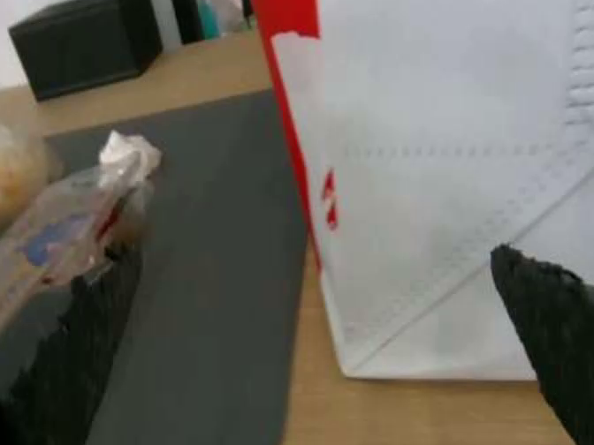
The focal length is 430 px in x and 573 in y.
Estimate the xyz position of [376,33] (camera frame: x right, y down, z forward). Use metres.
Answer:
(0.030, -0.053, 0.165)

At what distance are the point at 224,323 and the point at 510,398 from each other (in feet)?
0.557

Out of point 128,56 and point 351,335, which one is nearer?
point 351,335

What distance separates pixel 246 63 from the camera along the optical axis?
0.671 m

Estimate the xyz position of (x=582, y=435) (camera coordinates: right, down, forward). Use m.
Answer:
(0.063, 0.035, 0.095)

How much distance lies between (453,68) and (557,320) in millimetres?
82

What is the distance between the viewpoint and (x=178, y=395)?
253mm

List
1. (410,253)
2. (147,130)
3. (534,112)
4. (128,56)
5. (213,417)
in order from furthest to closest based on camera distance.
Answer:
(128,56) > (147,130) > (213,417) > (410,253) > (534,112)

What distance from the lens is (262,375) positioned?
248mm

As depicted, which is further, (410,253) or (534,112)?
(410,253)

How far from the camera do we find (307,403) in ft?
0.752

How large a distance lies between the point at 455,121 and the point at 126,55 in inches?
25.64

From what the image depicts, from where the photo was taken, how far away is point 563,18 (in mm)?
143

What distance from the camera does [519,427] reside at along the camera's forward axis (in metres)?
0.195

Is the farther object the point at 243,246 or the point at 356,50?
the point at 243,246

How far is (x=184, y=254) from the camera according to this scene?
1.147 feet

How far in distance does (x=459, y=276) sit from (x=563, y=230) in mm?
40

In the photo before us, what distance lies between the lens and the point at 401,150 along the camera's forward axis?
176 millimetres

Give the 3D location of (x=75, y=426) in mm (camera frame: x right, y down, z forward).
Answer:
(-47, 33, 89)

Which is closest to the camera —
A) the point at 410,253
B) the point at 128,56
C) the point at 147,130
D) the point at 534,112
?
the point at 534,112

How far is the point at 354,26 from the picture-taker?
168 millimetres

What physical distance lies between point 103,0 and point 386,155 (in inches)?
25.39

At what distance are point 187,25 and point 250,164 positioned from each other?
597mm
